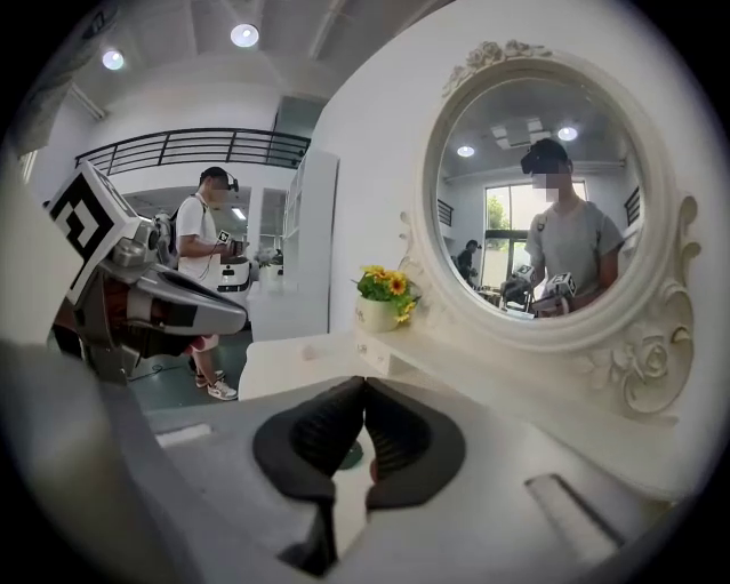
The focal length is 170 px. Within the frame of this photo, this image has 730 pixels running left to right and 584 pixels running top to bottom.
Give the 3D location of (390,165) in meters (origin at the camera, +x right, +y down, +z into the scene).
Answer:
(0.094, -0.483, 0.567)

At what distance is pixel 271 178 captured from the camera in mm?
2511

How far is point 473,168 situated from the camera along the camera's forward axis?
31.2 cm

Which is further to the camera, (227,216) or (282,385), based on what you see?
(227,216)

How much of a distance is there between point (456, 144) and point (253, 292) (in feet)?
4.98

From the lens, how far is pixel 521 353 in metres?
0.23

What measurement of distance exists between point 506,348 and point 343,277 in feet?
3.11

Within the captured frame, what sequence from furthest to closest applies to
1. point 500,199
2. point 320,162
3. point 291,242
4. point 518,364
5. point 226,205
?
point 226,205
point 291,242
point 320,162
point 500,199
point 518,364

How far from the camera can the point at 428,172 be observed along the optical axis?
1.260 ft

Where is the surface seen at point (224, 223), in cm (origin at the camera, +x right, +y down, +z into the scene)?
(-253.7, -124.5, 249.6)

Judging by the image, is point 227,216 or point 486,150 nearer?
point 486,150

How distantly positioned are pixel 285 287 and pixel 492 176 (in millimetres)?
1585

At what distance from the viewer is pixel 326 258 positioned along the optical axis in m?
1.28

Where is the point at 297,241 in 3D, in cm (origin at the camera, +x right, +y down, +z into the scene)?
(-50.1, -37.4, 120.7)

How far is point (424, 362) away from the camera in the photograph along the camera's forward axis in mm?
287

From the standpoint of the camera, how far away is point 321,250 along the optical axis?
4.122 ft

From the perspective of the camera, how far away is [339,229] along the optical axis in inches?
44.30

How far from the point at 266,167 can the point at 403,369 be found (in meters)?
3.67

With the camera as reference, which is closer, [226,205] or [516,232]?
[516,232]

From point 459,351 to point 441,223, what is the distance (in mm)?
310

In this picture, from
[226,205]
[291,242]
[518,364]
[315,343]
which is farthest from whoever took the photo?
[226,205]

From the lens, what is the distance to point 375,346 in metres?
0.40

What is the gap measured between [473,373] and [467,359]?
5.0cm
